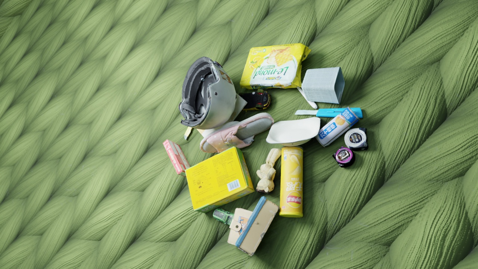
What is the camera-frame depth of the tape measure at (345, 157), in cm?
102.3
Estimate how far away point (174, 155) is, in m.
1.258
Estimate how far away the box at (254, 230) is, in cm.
103.7
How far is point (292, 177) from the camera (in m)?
1.019
